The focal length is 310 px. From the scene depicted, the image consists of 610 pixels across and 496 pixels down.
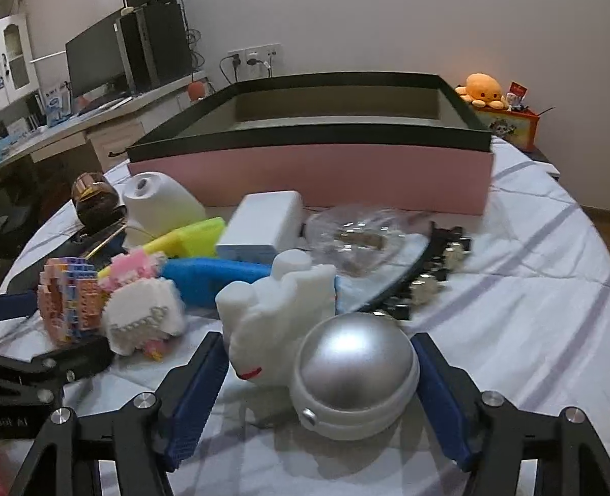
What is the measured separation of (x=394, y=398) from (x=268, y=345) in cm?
4.2

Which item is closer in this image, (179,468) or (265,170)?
(179,468)

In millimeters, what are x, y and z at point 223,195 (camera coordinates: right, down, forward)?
(-61, -40, 228)

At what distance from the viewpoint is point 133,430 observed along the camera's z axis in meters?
0.058

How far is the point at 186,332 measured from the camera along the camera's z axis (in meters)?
0.143

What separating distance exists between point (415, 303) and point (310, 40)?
129.4 centimetres

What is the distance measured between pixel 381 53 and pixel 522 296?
1250mm

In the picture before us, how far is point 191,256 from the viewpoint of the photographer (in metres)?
0.175

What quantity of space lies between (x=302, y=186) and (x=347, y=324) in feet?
0.432

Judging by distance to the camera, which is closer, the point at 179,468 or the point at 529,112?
the point at 179,468

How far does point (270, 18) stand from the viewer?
104.8 centimetres

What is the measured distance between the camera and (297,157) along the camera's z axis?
7.67 inches

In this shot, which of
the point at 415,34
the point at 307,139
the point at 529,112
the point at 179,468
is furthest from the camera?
the point at 415,34

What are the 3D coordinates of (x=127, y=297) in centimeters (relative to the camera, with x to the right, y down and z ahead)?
(-8.6, 2.3, 13.3)

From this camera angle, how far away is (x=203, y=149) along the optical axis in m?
0.207

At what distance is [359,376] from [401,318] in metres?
0.053

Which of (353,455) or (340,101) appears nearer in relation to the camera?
(353,455)

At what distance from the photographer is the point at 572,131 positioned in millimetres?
978

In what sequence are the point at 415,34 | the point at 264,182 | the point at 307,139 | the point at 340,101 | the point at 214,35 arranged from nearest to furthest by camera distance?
the point at 307,139 → the point at 264,182 → the point at 340,101 → the point at 415,34 → the point at 214,35

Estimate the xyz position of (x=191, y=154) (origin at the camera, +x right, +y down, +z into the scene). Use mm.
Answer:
(-83, -68, 211)

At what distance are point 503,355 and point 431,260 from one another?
0.059 m

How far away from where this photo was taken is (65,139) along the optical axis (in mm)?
980

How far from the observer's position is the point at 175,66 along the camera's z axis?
106.8cm
